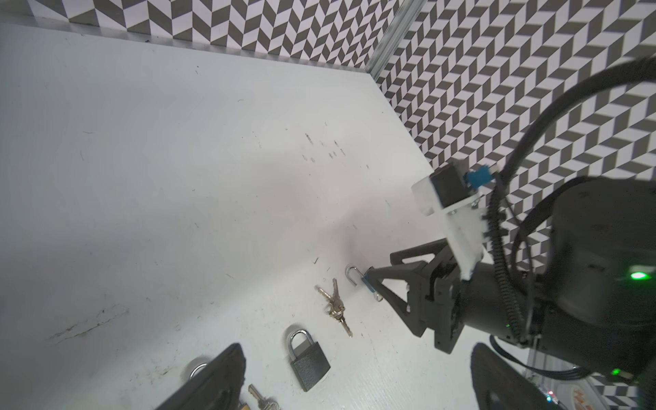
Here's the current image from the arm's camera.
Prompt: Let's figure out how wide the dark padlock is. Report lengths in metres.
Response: 0.032 m

